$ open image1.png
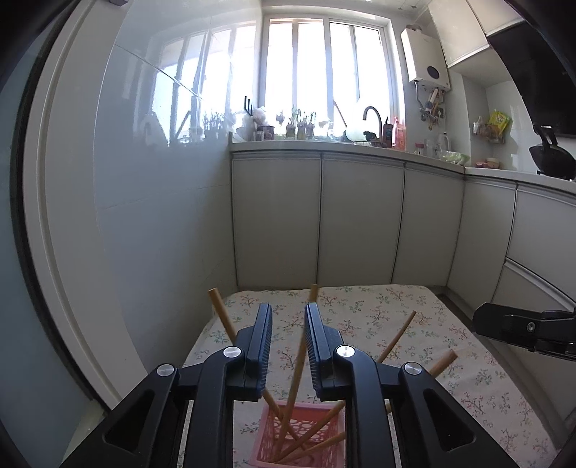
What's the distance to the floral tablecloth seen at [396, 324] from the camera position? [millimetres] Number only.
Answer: 451
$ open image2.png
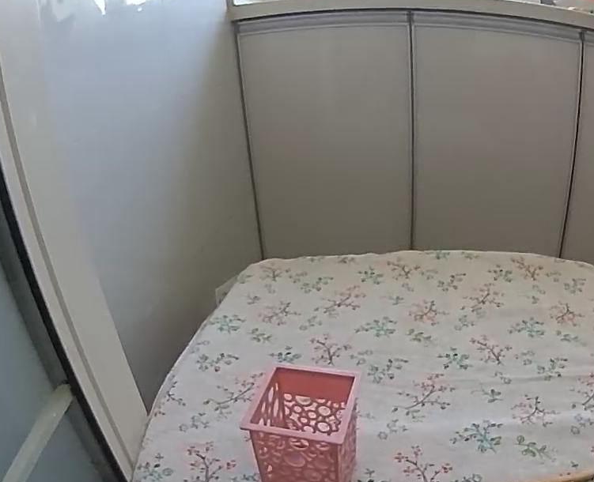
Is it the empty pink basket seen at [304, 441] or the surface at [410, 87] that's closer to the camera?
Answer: empty pink basket seen at [304, 441]
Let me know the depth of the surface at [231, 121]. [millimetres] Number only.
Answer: 1116
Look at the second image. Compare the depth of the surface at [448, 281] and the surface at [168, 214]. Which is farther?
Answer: surface at [168, 214]
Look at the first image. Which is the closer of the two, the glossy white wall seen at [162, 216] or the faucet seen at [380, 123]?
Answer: glossy white wall
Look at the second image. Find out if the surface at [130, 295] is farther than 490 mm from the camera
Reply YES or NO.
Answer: YES
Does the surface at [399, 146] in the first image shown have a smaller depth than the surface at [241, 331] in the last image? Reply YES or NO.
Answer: NO
